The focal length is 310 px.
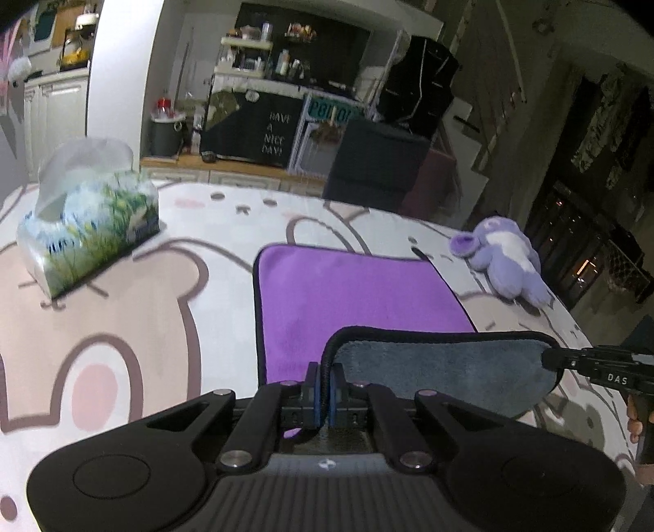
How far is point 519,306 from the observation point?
49.8 centimetres

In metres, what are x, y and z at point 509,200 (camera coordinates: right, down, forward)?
(1.933, -1.028, 2.678)

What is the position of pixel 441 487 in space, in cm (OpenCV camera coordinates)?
(2.3, 3.7, 4.9)

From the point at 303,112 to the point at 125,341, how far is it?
1874mm

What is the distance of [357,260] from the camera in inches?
16.68

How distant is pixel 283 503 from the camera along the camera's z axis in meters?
0.05

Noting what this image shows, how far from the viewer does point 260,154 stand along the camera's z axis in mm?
1864

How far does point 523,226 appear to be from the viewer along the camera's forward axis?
99.14 inches

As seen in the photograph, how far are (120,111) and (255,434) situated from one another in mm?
2152

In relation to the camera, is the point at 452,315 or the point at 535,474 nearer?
the point at 535,474

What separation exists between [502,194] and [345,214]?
9.897 ft

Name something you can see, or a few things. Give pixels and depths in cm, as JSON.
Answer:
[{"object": "tissue pack", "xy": [88, 229], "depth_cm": 23.3}, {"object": "towel", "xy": [352, 287], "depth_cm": 37.5}]

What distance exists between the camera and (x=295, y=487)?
5.1 cm

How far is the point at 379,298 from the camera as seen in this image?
374 mm

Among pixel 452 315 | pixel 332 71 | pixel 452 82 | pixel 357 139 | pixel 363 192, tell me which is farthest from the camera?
pixel 332 71

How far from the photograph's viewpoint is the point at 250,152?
183.5cm

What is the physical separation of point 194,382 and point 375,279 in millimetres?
262

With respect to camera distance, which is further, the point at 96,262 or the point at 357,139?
the point at 357,139
